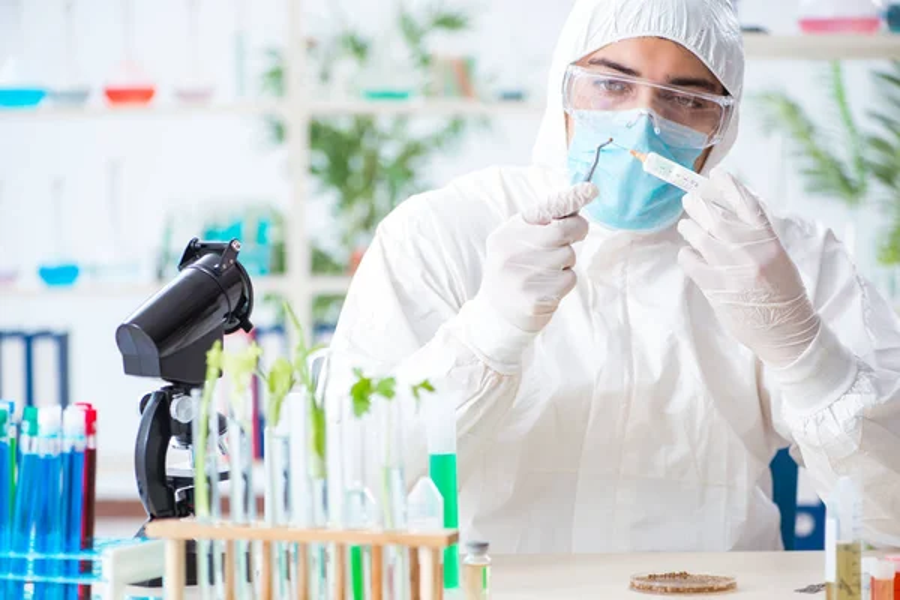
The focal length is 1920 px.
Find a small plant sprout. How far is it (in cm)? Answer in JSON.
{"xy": [309, 393], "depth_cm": 133.2}
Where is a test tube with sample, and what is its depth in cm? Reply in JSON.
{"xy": [444, 473], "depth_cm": 146.0}
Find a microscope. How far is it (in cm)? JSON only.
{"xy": [182, 365], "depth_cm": 146.9}
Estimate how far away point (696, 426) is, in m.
1.88
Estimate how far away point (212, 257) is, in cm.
152.8
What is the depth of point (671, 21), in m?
1.86
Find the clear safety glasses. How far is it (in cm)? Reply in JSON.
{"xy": [654, 102], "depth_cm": 183.5}
